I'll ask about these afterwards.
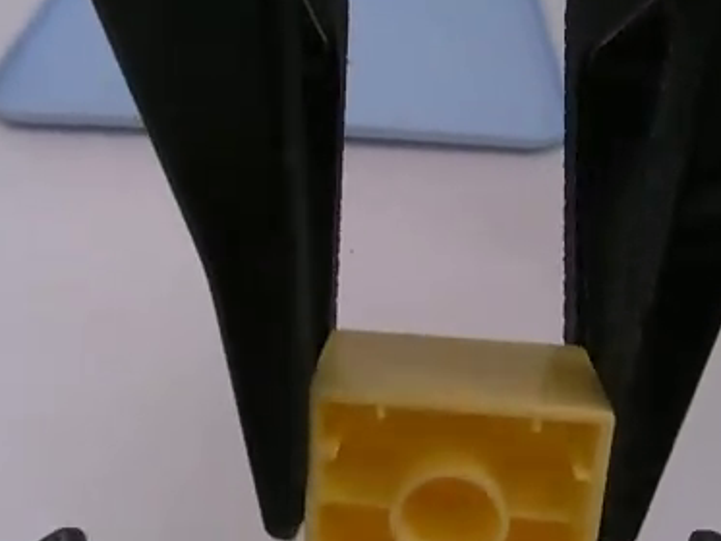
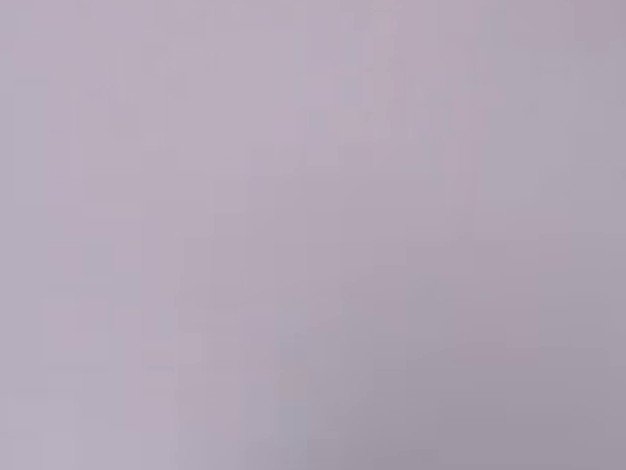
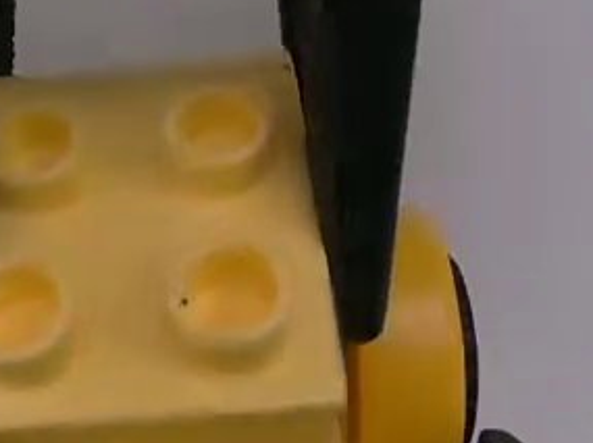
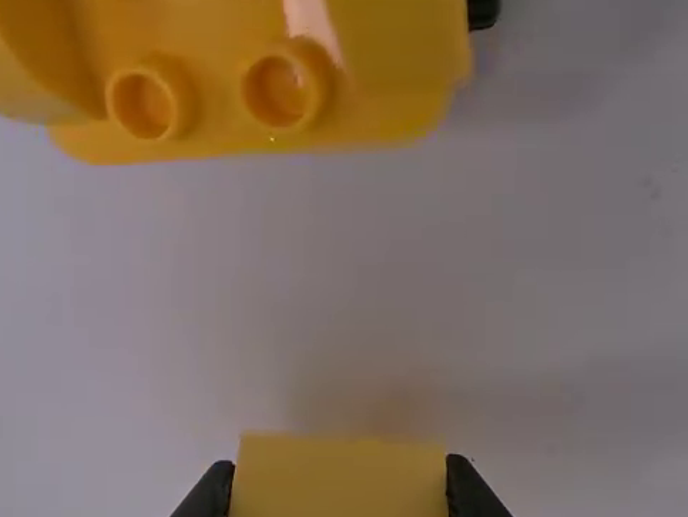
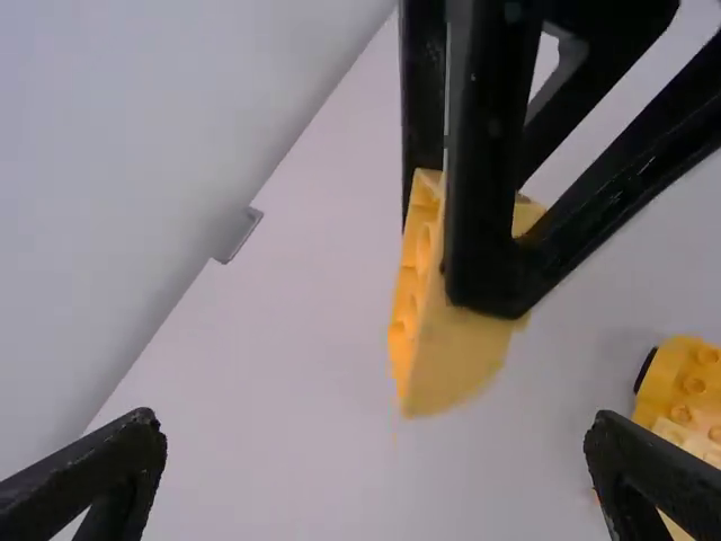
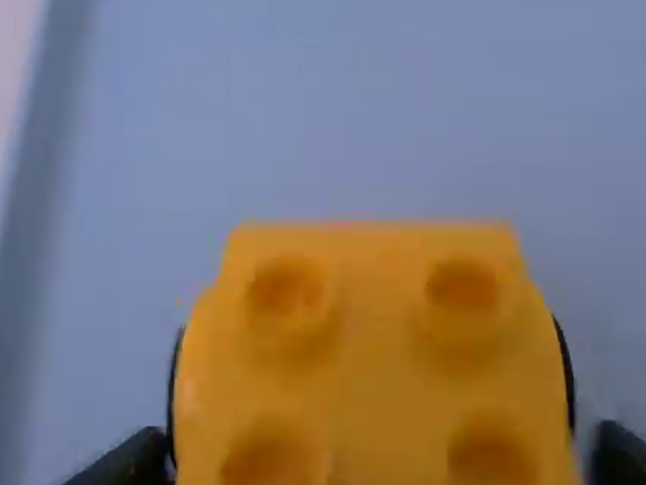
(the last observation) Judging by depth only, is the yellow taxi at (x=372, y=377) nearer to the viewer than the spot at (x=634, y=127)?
yes
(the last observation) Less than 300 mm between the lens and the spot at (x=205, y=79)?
yes
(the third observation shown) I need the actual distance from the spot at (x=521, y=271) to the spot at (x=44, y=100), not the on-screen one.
79 mm
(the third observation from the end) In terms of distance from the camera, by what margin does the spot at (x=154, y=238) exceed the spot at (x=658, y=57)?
30 mm
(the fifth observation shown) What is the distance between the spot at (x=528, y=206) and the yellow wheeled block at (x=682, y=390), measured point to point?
192 mm
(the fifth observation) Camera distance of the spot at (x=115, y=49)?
352 mm
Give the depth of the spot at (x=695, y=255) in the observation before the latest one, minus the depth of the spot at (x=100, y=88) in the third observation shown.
172 mm
